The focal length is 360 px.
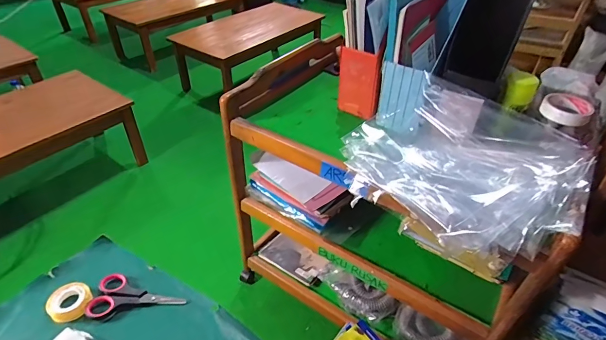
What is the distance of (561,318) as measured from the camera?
660mm

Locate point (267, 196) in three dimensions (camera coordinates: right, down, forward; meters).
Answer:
(-0.098, 0.075, 1.015)

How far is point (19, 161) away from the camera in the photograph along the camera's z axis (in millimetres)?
1335

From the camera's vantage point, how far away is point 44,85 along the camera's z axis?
1.59m

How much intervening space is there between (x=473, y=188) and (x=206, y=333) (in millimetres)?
509

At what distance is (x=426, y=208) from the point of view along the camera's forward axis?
620 mm

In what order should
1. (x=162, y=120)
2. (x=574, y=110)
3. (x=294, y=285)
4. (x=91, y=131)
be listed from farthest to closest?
(x=162, y=120)
(x=91, y=131)
(x=294, y=285)
(x=574, y=110)

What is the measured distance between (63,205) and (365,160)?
146.4cm

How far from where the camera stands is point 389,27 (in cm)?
76.8

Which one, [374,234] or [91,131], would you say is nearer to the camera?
[374,234]

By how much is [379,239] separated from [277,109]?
0.43m

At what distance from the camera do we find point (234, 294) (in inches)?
50.26

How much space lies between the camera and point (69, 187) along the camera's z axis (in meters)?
1.60

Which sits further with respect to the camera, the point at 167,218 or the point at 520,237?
the point at 167,218

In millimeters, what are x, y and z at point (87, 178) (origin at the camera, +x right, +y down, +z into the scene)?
(-980, 39, 1651)

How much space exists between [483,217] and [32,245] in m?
1.56

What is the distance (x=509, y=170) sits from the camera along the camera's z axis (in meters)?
0.66

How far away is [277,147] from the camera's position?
0.82 m

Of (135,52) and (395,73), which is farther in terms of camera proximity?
(135,52)

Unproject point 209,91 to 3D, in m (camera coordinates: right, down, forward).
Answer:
(-0.555, -0.471, 2.164)

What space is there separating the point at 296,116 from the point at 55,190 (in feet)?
4.11

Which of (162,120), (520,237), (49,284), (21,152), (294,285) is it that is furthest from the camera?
(162,120)

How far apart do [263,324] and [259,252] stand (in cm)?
24.3
